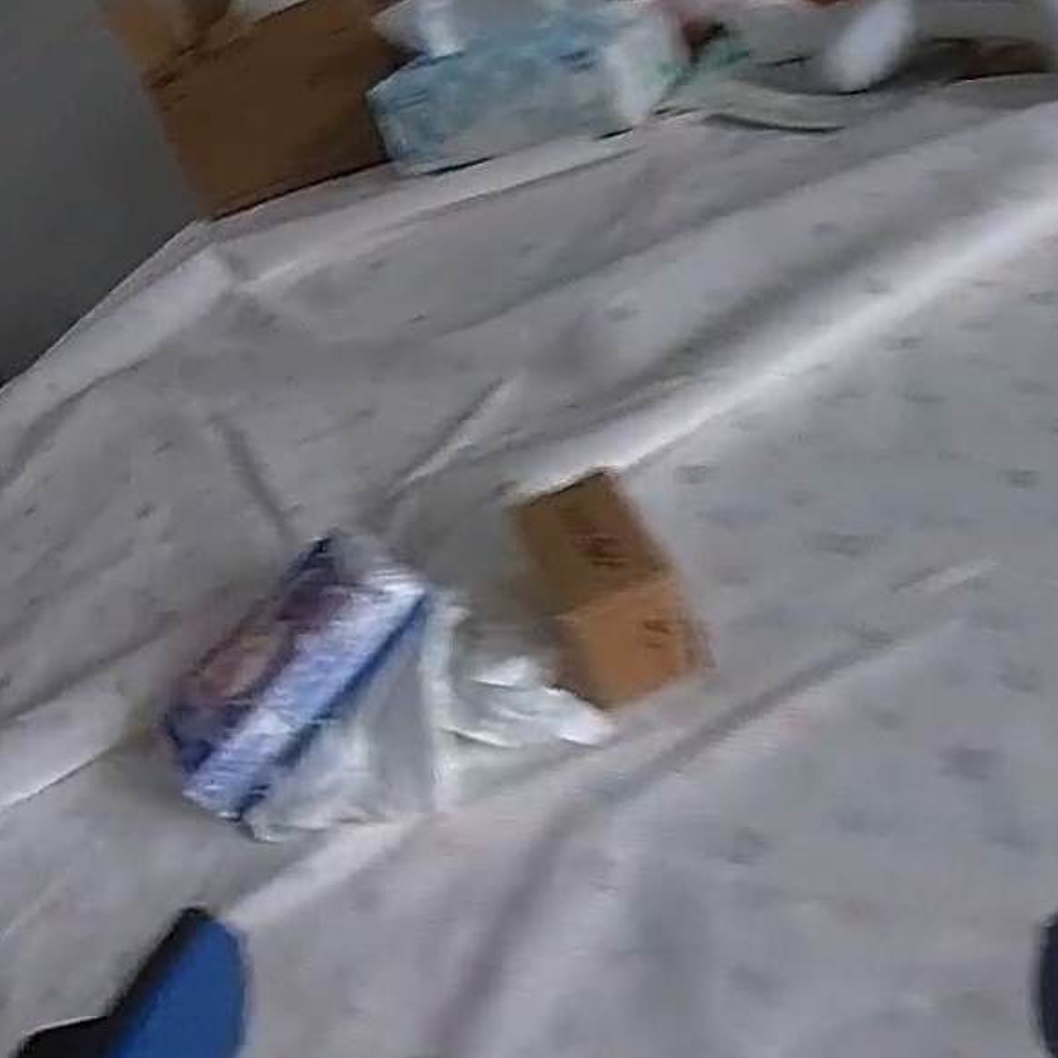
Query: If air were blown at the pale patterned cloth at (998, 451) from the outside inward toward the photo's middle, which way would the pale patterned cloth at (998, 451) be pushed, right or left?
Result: Left.
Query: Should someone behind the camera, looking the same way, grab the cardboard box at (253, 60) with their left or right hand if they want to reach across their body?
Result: Right.
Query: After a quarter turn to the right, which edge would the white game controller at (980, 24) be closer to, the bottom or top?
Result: Bottom.
